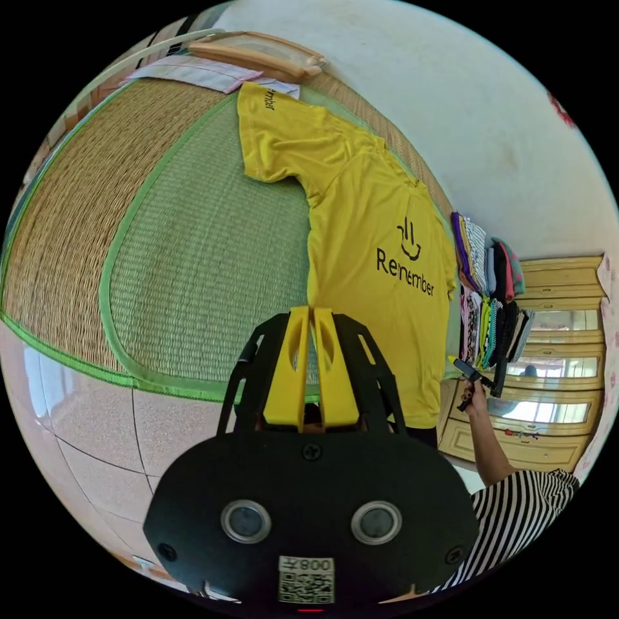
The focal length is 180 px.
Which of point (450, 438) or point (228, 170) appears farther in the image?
point (450, 438)

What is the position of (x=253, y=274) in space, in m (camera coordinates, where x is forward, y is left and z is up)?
(0.186, 0.064, 0.042)

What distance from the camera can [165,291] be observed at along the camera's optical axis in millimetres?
135

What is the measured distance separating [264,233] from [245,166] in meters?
0.10

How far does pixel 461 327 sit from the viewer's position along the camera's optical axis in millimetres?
666

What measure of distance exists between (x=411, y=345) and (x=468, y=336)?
0.57 metres

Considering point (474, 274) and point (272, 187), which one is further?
point (474, 274)

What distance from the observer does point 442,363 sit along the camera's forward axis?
1.531 ft

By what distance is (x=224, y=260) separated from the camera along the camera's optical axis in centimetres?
16.9

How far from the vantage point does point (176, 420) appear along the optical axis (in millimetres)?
484

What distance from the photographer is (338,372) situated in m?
0.08

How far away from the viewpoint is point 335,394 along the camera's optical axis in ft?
0.23

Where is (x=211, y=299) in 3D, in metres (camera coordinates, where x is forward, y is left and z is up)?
(0.161, 0.100, 0.013)

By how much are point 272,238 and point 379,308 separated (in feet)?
0.68

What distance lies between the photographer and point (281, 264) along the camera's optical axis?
0.673 ft

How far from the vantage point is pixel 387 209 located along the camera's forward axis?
0.33m

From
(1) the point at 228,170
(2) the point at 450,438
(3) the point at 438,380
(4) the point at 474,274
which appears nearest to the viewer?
(1) the point at 228,170

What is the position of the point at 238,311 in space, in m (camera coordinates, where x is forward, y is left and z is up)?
(0.176, 0.076, 0.001)

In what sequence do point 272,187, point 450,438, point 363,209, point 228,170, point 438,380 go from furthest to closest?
point 450,438 > point 438,380 > point 363,209 > point 272,187 > point 228,170

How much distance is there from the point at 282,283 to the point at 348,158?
0.968 ft

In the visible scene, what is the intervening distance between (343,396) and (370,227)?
30.6 cm

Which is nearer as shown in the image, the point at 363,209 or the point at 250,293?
the point at 250,293

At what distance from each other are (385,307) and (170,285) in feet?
1.04
